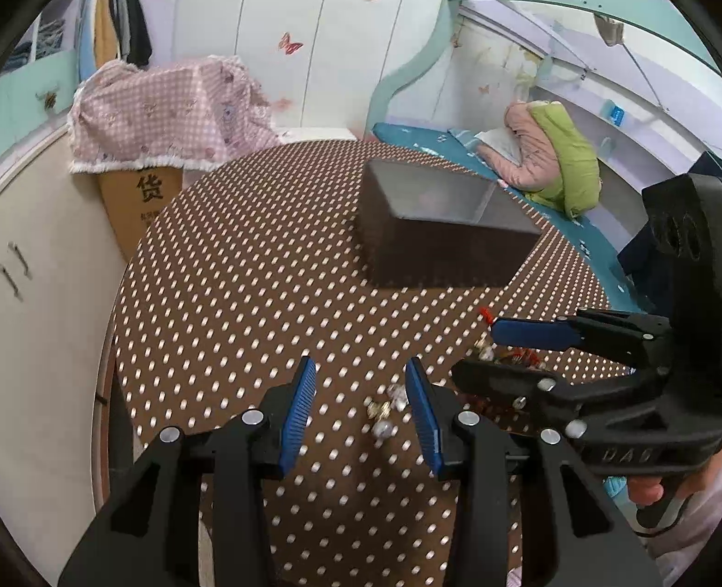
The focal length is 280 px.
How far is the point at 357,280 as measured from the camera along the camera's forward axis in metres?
0.22

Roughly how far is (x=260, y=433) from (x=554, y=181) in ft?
4.82

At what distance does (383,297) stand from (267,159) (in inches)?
10.53

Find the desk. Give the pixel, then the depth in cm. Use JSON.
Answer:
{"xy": [231, 291], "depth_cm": 19.2}

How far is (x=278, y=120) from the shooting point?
50.00 inches

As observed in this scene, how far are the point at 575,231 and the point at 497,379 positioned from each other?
143.0cm

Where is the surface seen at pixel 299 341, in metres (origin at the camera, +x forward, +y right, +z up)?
(0.176, -0.039, -0.031)

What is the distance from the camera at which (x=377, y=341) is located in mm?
187

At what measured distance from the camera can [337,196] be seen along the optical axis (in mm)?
298

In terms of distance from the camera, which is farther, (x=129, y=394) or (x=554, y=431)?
(x=129, y=394)

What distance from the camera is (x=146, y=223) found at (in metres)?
0.79

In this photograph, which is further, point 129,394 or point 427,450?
point 129,394

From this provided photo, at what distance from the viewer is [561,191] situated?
1056 millimetres

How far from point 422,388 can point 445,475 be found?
36 millimetres

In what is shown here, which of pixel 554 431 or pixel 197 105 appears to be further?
pixel 197 105

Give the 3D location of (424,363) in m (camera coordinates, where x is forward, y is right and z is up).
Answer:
(0.181, 0.042, -0.046)

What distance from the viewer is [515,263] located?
0.730 ft

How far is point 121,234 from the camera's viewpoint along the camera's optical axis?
30.37 inches
